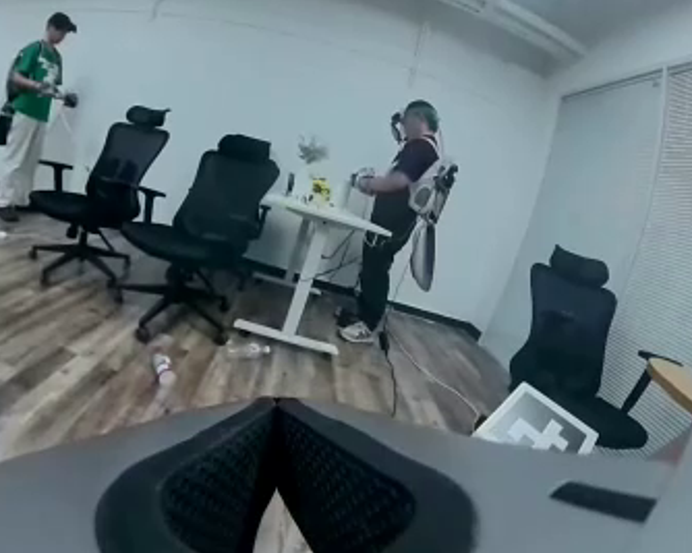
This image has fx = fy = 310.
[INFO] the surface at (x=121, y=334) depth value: 1166 millimeters
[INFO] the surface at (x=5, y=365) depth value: 680 millimeters
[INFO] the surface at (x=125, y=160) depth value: 1557 millimeters
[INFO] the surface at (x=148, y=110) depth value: 1620 millimeters
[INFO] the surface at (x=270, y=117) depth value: 2341 millimeters
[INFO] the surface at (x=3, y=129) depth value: 1441 millimeters
